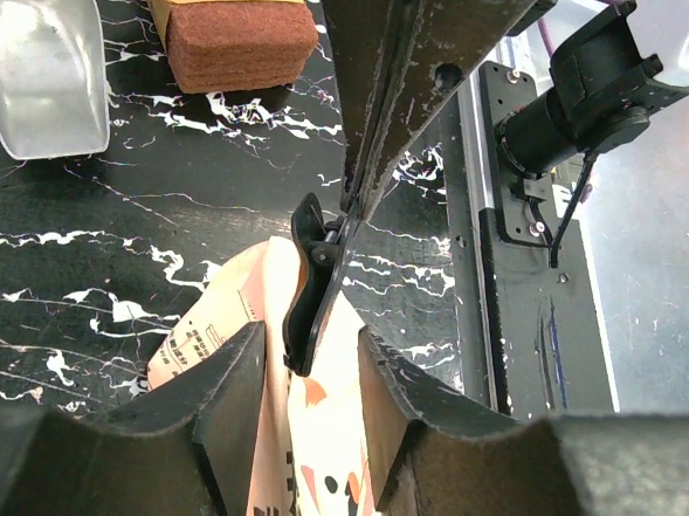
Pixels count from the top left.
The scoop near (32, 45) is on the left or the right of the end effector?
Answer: Left
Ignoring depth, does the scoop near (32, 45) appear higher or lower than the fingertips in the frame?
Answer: Higher
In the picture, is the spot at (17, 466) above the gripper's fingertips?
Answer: No
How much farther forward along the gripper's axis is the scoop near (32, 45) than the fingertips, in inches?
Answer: 9.1 inches
